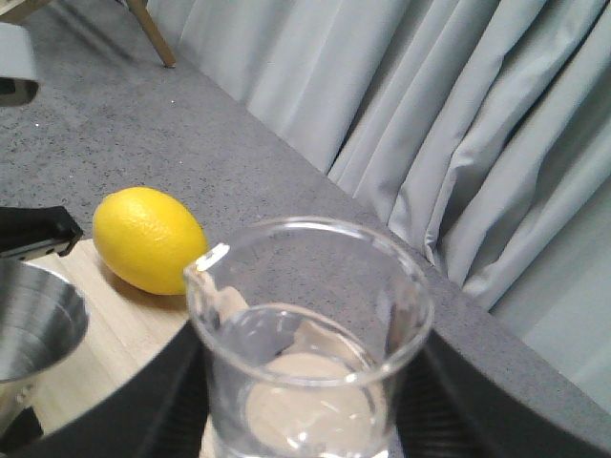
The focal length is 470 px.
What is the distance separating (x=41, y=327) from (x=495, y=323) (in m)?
0.514

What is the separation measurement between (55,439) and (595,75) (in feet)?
1.765

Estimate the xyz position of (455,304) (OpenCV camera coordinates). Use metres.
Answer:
(0.175, 0.103, 0.560)

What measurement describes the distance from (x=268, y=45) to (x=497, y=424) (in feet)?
2.449

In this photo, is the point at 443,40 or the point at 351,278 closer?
the point at 351,278

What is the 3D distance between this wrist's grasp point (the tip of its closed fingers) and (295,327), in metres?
0.011

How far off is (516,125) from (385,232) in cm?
20.7

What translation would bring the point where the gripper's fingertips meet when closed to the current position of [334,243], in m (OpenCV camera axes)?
(0.006, -0.026, -0.004)

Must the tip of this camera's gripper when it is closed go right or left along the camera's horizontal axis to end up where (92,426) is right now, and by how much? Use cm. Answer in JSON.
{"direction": "left", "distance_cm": 3.2}

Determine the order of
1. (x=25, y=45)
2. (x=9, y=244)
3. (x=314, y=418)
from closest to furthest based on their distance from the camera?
1. (x=314, y=418)
2. (x=25, y=45)
3. (x=9, y=244)

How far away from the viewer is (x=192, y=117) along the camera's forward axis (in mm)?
648

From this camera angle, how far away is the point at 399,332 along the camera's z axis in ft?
0.349

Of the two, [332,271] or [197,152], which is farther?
[197,152]

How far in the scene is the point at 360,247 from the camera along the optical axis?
4.40 inches

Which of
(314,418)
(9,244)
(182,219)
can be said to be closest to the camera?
(314,418)

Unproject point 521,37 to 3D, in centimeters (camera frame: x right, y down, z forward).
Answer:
(23.1, -19.7, 51.2)

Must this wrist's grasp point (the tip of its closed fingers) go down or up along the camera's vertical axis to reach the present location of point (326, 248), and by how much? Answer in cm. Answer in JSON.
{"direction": "up", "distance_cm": 2.4}

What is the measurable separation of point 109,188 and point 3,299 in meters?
0.280

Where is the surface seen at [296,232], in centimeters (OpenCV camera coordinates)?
(-0.3, 0.3, 11.2)

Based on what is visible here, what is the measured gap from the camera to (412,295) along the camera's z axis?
0.102 m

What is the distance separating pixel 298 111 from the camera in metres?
0.708

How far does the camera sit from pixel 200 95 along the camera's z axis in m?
0.719

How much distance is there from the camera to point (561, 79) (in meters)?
0.487

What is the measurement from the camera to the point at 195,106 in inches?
26.87

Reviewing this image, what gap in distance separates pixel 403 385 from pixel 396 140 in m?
0.531

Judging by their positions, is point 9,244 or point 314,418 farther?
point 9,244

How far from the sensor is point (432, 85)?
570mm
